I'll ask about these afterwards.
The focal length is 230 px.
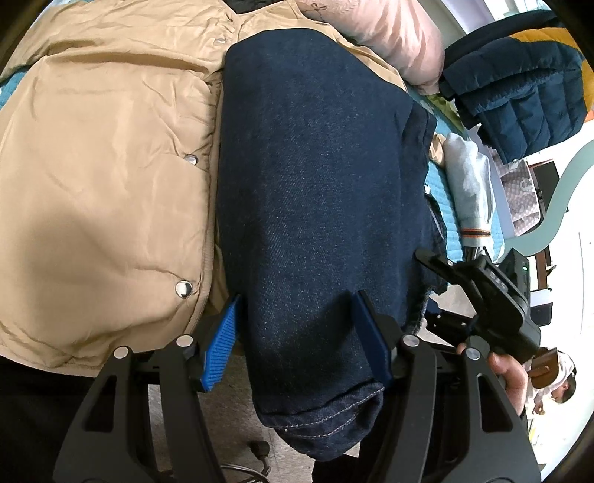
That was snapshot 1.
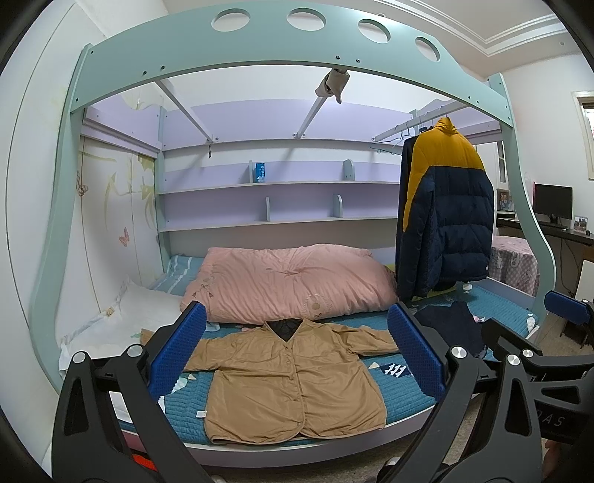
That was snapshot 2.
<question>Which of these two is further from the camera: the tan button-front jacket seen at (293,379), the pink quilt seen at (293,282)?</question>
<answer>The pink quilt.</answer>
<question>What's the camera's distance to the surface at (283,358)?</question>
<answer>694 mm.</answer>
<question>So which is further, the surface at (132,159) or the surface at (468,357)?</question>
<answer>The surface at (132,159).</answer>
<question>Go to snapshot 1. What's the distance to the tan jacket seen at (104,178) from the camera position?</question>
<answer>97 mm.</answer>
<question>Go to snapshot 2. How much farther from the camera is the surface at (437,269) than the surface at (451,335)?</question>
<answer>289 mm.</answer>
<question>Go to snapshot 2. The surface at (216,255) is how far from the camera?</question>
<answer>1167 mm.</answer>
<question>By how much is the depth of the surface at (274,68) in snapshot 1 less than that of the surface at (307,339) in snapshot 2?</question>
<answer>670 mm.</answer>
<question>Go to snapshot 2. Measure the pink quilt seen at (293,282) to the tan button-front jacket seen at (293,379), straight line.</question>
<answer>425 mm.</answer>
